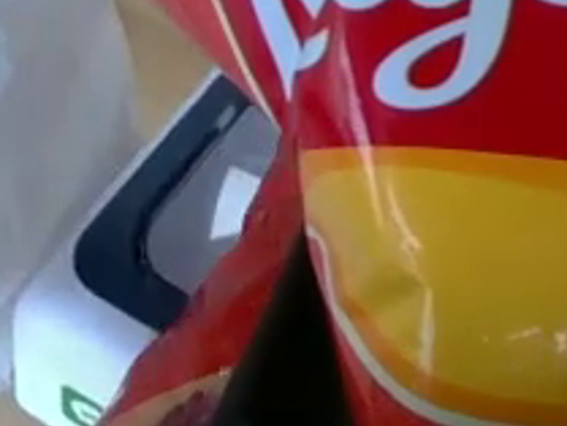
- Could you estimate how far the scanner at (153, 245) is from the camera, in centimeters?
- 21.3 cm
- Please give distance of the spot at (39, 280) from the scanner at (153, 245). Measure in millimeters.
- 25 mm
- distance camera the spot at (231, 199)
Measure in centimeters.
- 22.2 cm
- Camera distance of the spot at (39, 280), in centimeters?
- 20.6 cm
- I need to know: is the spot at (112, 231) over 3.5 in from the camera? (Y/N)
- Y
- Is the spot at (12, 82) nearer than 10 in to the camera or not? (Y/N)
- Y
